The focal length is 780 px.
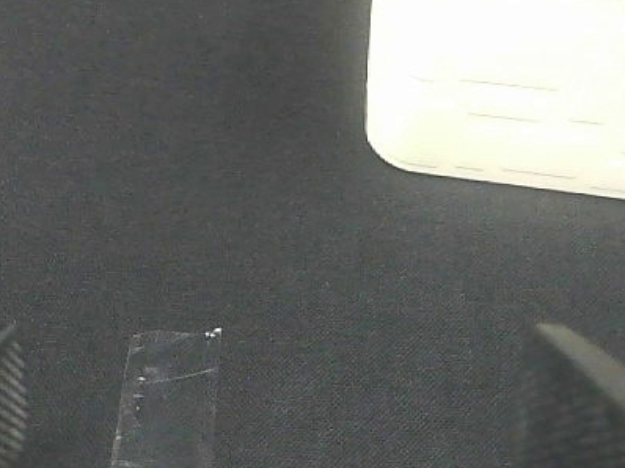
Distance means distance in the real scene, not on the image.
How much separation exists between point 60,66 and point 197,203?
14.0 cm

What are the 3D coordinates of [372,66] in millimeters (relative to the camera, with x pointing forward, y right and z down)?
(412, 32, -88)

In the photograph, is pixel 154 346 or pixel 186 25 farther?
pixel 186 25

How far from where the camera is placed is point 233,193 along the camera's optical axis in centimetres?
43.3

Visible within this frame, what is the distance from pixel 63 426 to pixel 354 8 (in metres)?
0.329

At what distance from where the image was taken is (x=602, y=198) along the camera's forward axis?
44.5 cm

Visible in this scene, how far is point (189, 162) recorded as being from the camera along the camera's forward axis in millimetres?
444

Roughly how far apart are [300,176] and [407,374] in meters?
0.129

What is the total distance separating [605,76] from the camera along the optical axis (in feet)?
1.187

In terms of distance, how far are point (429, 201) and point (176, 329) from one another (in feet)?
0.509

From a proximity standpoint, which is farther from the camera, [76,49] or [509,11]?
[76,49]

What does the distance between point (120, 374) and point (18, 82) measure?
211 mm

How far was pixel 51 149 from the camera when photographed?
44.3 cm

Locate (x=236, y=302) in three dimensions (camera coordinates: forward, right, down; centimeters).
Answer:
(39.4, -3.8, 3.4)

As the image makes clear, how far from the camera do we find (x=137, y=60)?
489 mm

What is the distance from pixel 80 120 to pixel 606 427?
0.409 m

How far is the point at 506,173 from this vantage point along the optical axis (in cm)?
43.4

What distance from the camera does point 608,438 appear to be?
9.7 cm

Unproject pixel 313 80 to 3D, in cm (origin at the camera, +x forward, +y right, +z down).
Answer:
(48.8, 0.1, -9.6)

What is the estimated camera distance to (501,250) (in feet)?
1.383
